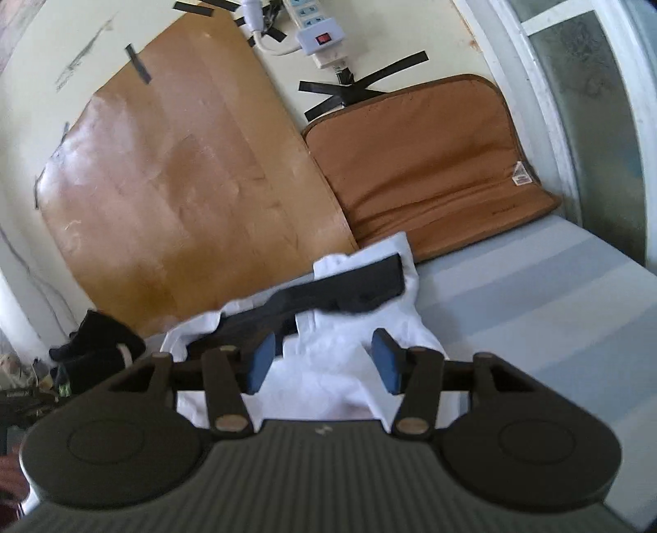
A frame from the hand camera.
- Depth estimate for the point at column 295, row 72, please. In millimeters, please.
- 389 mm
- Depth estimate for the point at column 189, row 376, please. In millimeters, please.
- 82 mm
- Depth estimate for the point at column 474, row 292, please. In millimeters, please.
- 254 mm
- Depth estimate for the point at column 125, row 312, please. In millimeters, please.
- 677 mm
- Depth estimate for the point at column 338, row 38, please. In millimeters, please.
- 336 mm
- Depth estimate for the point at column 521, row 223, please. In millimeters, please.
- 299 mm
